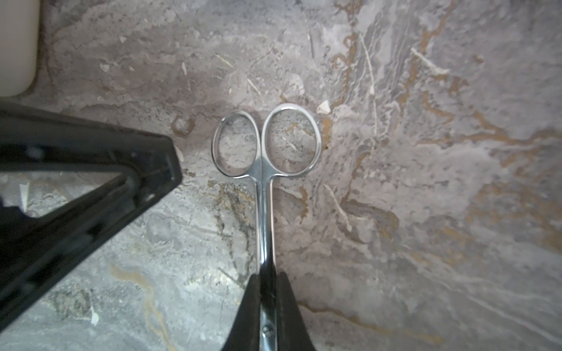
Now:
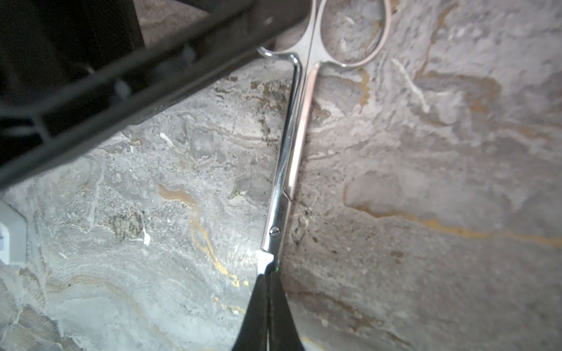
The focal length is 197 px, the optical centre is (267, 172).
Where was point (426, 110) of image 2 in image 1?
[349, 229]
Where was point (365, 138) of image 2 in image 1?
[305, 245]
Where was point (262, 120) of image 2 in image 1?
[217, 216]
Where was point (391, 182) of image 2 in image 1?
[324, 283]
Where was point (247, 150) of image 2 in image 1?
[203, 241]
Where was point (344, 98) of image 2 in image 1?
[288, 209]
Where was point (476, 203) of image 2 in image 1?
[384, 306]
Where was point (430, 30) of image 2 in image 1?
[351, 167]
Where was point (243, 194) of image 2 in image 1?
[199, 282]
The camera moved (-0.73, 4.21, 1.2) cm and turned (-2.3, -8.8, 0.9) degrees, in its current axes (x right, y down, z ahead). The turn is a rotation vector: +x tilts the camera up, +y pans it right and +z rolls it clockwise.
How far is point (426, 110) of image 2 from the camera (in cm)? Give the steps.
Match in image 1: (349, 229)
Lens distortion: small
With the camera's turn undone = (349, 229) rotated by (2.3, 8.8, -0.9) degrees = (387, 223)
Shift in y = 223 - 110 = 113 px
Pixels from centre = 223 - 172 = 51 px
Depth = (focal length * move down - pixels from centre * move ahead) / shift = (197 * 4.21 - 51 * 1.2) / 113 = (829.37 - 61.2) / 113 = 768.17 / 113 = 6.8 cm
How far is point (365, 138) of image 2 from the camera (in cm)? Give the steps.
Match in image 1: (305, 245)
Lens distortion: small
With the camera's turn undone = (305, 245) rotated by (2.3, 8.8, -0.9) degrees = (338, 238)
Shift in y = 238 - 138 = 100 px
Pixels from centre = 238 - 172 = 66 px
Depth = (focal length * move down - pixels from centre * move ahead) / shift = (197 * 4.21 - 66 * 1.2) / 100 = (829.37 - 79.2) / 100 = 750.17 / 100 = 7.5 cm
